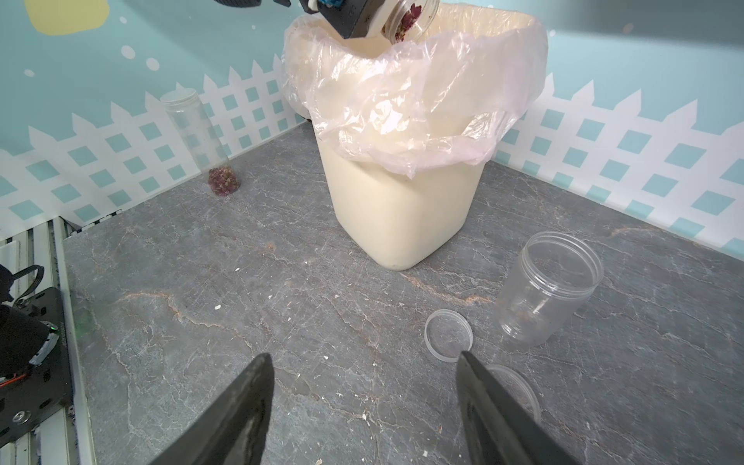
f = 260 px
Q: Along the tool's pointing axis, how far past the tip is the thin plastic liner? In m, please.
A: 0.131
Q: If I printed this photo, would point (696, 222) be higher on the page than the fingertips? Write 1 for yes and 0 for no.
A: 1
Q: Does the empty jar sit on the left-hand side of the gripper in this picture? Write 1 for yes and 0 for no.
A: 0
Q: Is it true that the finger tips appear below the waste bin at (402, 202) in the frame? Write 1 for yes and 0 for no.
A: 1
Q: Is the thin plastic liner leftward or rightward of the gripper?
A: right
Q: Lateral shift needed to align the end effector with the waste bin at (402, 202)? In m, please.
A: right by 0.037
